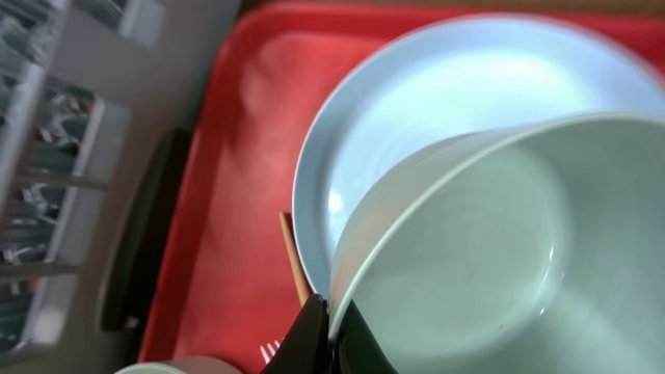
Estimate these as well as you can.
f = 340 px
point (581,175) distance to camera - 0.111 meters
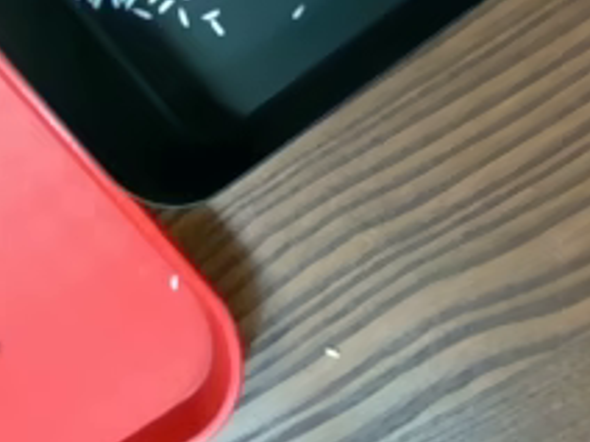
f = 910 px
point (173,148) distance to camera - 0.314 meters
